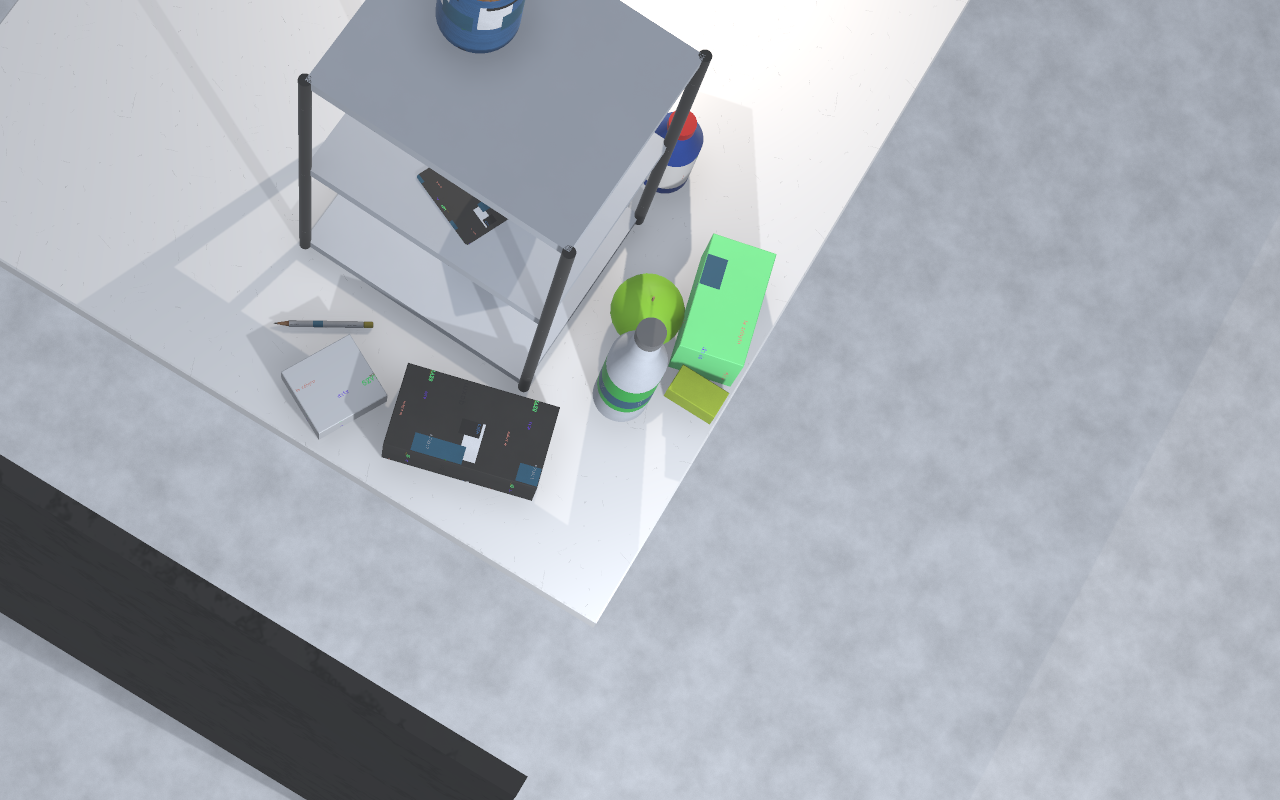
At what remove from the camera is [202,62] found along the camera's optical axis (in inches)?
97.61

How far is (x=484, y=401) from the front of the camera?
7.754ft

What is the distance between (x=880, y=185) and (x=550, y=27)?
54.61 inches

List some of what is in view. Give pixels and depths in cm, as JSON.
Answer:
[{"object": "bottle", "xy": [632, 371], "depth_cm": 228.7}]

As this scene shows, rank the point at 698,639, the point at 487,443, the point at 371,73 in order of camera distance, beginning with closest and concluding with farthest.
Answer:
1. the point at 371,73
2. the point at 487,443
3. the point at 698,639

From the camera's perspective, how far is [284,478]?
3145 mm

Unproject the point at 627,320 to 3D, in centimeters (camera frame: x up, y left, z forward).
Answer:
(8.3, 1.3, 240.6)

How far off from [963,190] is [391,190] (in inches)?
54.21

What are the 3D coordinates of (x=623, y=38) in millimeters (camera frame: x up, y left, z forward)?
(326, 15, 2072)

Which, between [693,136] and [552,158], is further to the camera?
[693,136]

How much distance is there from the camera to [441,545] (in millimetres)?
3151

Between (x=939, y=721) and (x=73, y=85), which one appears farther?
(x=939, y=721)

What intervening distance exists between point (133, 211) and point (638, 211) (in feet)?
1.75

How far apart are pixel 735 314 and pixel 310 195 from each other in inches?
18.00

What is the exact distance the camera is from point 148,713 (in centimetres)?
303.8

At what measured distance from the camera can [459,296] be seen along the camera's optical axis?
243.5 centimetres

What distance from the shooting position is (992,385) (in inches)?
130.89

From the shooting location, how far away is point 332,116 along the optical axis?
248.4 centimetres
